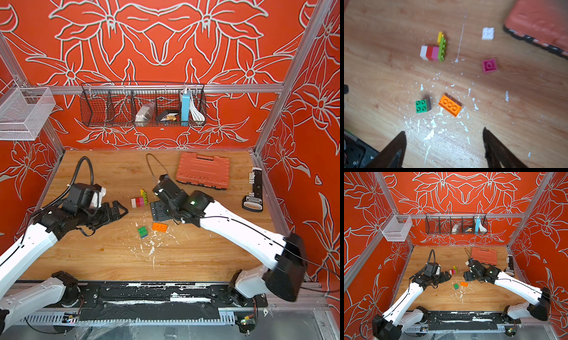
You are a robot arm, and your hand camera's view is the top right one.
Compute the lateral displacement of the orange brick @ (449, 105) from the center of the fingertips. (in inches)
right by 0.5 inches
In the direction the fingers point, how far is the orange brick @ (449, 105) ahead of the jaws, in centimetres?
16.0 centimetres
